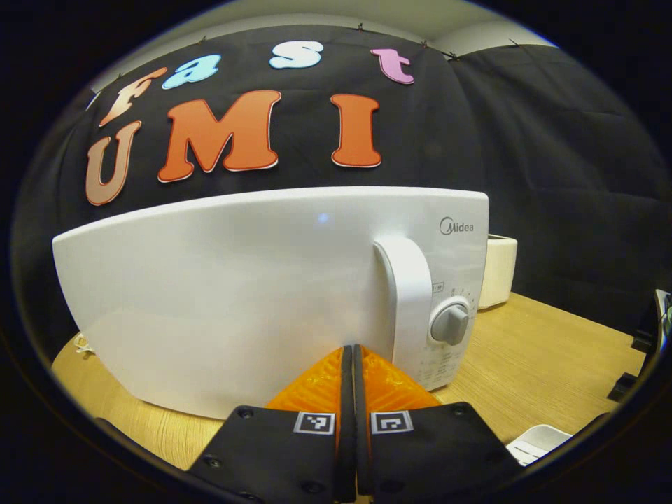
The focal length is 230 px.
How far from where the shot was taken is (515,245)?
351 millimetres

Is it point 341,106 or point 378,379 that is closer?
point 378,379

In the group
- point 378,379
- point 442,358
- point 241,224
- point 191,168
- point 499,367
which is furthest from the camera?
point 191,168

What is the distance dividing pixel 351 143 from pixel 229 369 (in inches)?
26.01

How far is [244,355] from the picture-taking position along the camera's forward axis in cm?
12.9

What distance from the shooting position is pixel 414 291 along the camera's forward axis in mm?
113

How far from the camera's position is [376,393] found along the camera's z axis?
81 millimetres

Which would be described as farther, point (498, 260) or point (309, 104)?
point (309, 104)

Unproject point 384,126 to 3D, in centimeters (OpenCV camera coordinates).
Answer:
(14.6, -44.7, 58.6)

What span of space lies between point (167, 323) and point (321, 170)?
1.893ft

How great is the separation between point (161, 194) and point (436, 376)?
0.77 meters

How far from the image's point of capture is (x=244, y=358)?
13.0 centimetres

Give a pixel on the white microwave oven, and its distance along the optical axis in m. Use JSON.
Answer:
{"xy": [262, 294], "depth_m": 0.123}

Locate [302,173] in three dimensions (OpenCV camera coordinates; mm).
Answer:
(-97, -249, 590)

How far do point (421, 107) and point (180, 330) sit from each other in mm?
863

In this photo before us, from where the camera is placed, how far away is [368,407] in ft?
0.23

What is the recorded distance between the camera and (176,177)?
49.7 cm

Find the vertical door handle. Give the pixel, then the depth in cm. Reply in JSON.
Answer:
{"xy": [408, 301], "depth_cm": 11.3}

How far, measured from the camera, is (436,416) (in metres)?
0.05
